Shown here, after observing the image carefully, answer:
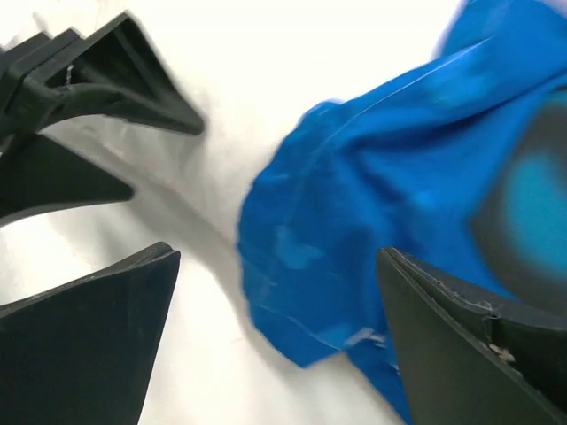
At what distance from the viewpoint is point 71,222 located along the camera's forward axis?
363mm

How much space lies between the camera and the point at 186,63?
23.9 cm

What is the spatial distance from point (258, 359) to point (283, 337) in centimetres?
7.0

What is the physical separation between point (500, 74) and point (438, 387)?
0.577ft

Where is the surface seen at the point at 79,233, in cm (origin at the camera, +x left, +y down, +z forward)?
(21.2, 2.5, 36.2)

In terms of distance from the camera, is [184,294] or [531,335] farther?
[184,294]

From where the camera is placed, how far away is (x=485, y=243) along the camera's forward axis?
215 mm

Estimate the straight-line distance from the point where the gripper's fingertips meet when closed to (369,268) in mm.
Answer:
91

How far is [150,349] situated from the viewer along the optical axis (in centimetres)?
12.0

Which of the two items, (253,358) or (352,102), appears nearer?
(352,102)

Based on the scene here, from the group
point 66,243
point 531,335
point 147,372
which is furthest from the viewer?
point 66,243

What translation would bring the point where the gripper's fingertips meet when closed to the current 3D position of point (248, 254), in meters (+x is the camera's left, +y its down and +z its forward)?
(0.025, 0.018, 0.140)

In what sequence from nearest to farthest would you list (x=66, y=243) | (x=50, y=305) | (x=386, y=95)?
(x=50, y=305)
(x=386, y=95)
(x=66, y=243)

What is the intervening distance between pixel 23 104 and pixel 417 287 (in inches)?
6.27

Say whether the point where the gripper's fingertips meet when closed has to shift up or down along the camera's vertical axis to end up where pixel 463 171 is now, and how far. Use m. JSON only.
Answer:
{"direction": "up", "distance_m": 0.041}

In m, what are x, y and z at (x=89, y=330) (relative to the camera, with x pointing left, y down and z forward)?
(0.046, 0.029, 0.082)

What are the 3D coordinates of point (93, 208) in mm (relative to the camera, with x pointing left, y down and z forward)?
(203, -1, 373)

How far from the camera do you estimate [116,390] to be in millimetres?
96

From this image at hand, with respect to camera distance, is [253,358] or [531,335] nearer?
[531,335]

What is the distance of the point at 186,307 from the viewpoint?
1.190ft

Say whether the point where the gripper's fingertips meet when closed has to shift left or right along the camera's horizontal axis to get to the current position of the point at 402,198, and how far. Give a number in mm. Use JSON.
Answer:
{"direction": "right", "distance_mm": 70}

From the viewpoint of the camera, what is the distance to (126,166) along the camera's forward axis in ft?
1.295

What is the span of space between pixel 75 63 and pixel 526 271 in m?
0.272

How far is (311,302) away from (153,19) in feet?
0.767

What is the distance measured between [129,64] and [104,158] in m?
0.232

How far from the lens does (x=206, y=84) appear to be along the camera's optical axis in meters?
0.238

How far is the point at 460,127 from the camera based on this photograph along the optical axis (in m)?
0.197
